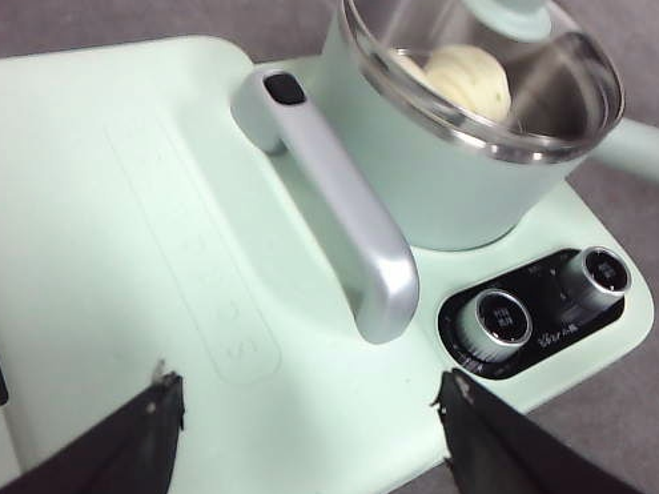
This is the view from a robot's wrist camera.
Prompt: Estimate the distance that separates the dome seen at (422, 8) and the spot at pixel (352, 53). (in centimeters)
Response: 11 cm

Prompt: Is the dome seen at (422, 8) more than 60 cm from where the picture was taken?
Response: no

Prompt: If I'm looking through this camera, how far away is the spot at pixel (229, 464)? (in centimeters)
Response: 22 cm

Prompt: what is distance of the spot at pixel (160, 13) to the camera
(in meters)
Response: 0.47 m

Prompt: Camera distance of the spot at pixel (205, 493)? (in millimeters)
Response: 213 mm

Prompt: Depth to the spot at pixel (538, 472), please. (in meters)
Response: 0.08 m

